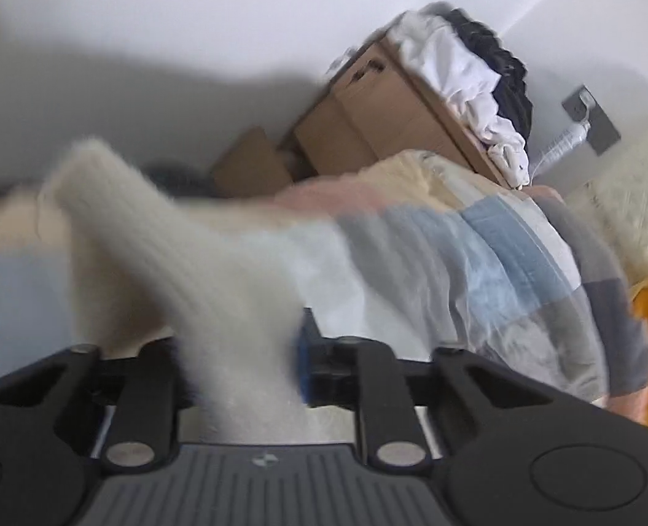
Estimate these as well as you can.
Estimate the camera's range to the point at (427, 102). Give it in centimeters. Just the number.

81.7

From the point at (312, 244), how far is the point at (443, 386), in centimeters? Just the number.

21.7

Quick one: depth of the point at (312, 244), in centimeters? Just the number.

30.2

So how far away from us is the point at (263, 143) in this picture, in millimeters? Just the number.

916

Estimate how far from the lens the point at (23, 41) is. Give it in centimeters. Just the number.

46.1

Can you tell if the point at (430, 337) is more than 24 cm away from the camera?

Yep.

